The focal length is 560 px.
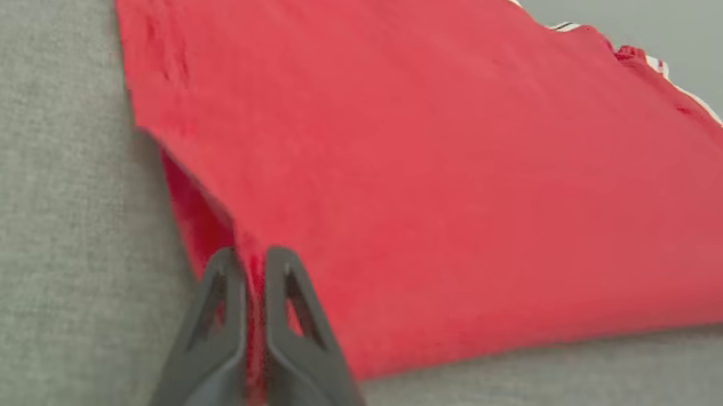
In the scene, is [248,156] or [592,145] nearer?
[248,156]

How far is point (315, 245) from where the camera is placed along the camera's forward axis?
0.480 feet

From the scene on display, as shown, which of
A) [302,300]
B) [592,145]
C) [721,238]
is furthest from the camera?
[592,145]

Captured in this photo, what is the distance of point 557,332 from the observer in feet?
0.561

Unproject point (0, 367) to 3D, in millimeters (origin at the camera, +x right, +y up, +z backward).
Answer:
(-69, -32, -97)

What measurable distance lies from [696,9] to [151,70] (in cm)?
80.0

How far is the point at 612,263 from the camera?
0.647 feet

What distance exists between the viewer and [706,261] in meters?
0.219

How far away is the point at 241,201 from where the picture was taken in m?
0.144

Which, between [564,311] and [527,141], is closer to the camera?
[564,311]

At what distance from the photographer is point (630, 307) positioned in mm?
187

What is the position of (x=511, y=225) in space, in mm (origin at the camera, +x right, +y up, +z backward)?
(47, -8, -190)

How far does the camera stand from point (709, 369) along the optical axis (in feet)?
0.712

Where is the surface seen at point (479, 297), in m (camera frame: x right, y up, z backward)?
(0.032, -0.027, -0.162)

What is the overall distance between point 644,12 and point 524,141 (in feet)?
2.114

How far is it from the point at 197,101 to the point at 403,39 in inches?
4.45

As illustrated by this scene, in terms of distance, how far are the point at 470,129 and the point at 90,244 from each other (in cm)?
14.6

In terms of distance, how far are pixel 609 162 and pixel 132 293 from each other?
7.98 inches

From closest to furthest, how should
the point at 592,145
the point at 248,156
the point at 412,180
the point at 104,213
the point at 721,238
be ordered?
1. the point at 104,213
2. the point at 248,156
3. the point at 412,180
4. the point at 721,238
5. the point at 592,145

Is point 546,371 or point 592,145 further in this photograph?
point 592,145

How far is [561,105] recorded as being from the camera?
0.897 ft

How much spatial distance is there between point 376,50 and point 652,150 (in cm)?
13.7

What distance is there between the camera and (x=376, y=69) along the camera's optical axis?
0.721 ft
